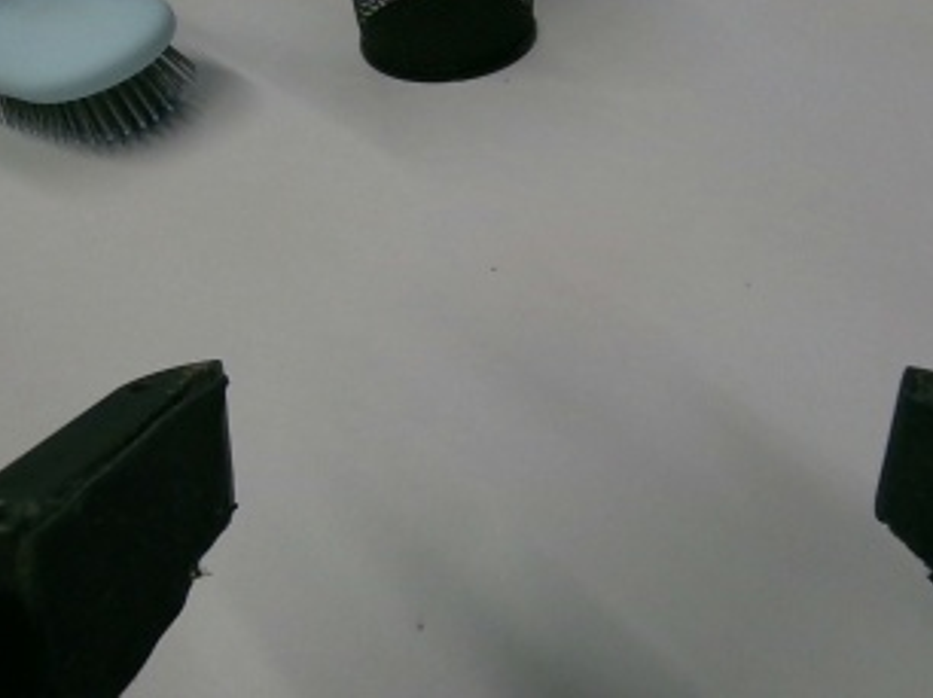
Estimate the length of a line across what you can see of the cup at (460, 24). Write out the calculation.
Physical size ~ 7.9 cm
Edges: (358, 24), (535, 24)
Size in pixels = 535 - 358 = 177 px
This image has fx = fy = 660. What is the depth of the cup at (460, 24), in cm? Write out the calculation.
Depth = focal length * physical size / size in pixels = 660 * 7.9 / 177 = 29.5 cm
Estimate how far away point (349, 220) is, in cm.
23.4
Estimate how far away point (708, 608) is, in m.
0.14
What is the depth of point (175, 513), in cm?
7.2
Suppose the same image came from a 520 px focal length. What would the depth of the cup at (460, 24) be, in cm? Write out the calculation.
Depth = focal length * physical size / size in pixels = 520 * 7.9 / 177 = 23.2 cm
